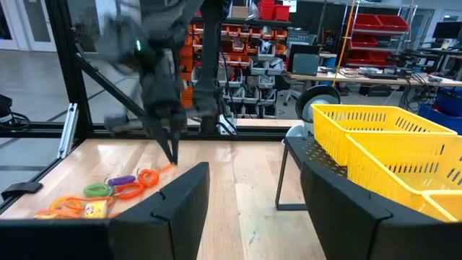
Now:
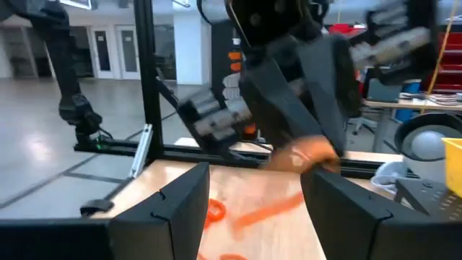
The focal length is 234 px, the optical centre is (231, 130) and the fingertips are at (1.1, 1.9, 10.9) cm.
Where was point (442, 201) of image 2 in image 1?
[309, 148]
